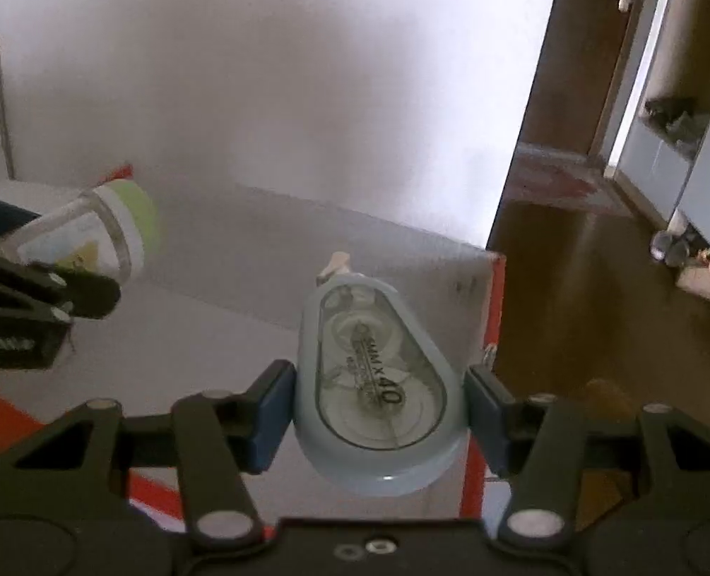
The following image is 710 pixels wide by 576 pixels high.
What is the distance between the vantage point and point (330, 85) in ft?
3.465

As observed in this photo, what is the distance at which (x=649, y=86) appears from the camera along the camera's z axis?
2.236 m

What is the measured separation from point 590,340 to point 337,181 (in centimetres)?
94.8

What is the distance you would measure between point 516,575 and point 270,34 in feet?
3.606

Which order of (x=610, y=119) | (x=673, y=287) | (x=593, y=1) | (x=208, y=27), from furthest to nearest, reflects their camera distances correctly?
(x=610, y=119) → (x=593, y=1) → (x=673, y=287) → (x=208, y=27)

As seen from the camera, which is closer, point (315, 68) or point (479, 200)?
point (315, 68)

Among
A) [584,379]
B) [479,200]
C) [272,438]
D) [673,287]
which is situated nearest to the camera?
[272,438]

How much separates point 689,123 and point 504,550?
103.45 inches

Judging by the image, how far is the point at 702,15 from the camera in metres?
1.941

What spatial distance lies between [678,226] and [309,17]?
74.45 inches

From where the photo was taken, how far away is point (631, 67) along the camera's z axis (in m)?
2.252

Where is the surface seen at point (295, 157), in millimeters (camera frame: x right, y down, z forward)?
(-136, -293, 1162)

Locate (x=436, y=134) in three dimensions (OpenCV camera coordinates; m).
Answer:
(0.179, -0.340, 1.123)

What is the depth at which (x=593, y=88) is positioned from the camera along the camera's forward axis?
2.447 metres

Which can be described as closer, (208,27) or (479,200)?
(208,27)

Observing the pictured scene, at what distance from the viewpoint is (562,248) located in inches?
77.21

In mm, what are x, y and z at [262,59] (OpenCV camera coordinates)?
(-199, -474, 1017)

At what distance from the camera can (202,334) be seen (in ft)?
1.204

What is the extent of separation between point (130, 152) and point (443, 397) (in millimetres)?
1204

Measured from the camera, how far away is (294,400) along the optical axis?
0.459ft

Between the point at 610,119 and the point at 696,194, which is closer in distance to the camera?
the point at 696,194

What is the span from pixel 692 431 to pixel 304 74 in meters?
1.085

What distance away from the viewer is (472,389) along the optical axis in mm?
133
